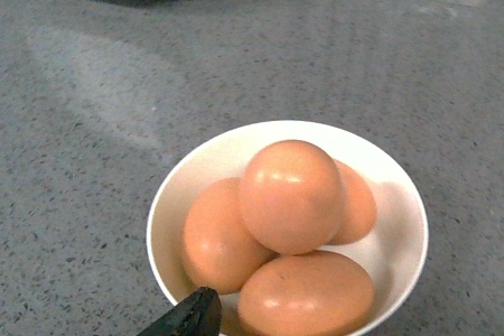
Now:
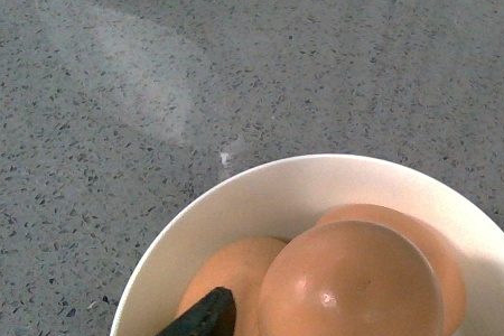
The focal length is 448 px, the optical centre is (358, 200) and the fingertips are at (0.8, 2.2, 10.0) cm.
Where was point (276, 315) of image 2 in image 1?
[248, 197]
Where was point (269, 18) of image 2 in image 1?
[228, 36]
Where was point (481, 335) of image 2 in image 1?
[388, 233]
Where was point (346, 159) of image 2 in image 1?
[291, 123]
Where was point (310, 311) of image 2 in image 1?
[267, 189]
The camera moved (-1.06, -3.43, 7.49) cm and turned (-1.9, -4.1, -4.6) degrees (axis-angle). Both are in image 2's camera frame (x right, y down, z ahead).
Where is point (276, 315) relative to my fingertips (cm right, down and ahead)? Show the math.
Match in image 1: (248, 197)
Lens distortion: small
Without the rotation = (248, 197) rotated by (1.9, 4.1, 4.6) degrees = (283, 175)
Parallax in y = 175 - 315 = -140 px
Pixels from centre = 175 - 200 = -25 px
Depth = (focal length * move down - pixels from centre * move ahead) / parallax = (448 * (-3.43) - (-25) * 7.49) / (-140) = (-1536.64 - (-187.25)) / (-140) = -1349.39 / (-140) = 9.6 cm
Right of the camera = (x - centre x) * depth / focal length = (276 - 358) * 9.6 / 448 = -1.8 cm
Down from the camera = (y - centre y) * depth / focal length = (315 - 200) * 9.6 / 448 = 2.5 cm
From the fingertips = (right, down, depth) - fingertips = (-1.8, 2.5, 9.6) - (0.8, 2.2, 10.0) = (-2.6, 0.3, -0.4) cm
Is that point where the fingertips would close? maybe
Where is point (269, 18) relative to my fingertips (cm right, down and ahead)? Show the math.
Match in image 1: (228, 36)
Lens distortion: small
Without the rotation = (228, 36) rotated by (1.9, 4.1, 4.6) degrees = (275, 13)
Parallax in x = 275 - 269 = 6 px, too small to triangulate
Depth: about 27.3 cm
Right of the camera = (x - centre x) * depth / focal length = (269 - 358) * 27.3 / 448 = -5.4 cm
Down from the camera = (y - centre y) * depth / focal length = (18 - 200) * 27.3 / 448 = -11.1 cm
From the fingertips = (right, down, depth) - fingertips = (-5.4, -11.1, 27.3) - (0.8, 2.2, 10.0) = (-6.2, -13.3, 17.3) cm
Is that point where the fingertips would close? no
